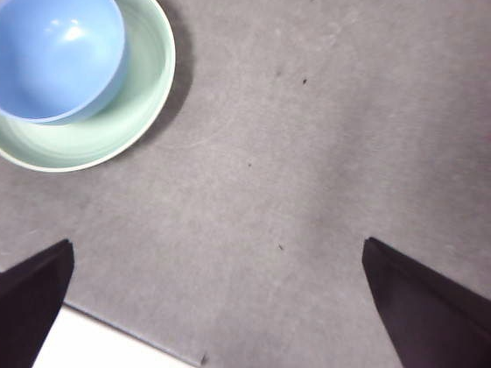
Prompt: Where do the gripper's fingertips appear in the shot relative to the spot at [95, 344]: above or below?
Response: above

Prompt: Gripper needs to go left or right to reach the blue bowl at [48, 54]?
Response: left

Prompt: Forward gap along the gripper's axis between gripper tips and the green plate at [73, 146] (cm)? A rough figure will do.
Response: ~24 centimeters

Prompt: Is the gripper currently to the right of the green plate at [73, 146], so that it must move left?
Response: yes

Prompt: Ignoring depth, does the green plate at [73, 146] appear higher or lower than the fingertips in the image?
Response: higher

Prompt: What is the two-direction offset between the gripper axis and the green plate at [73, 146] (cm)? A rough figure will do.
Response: left 13 centimeters, down 5 centimeters

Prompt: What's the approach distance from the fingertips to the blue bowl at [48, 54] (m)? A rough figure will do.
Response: ~0.29 meters

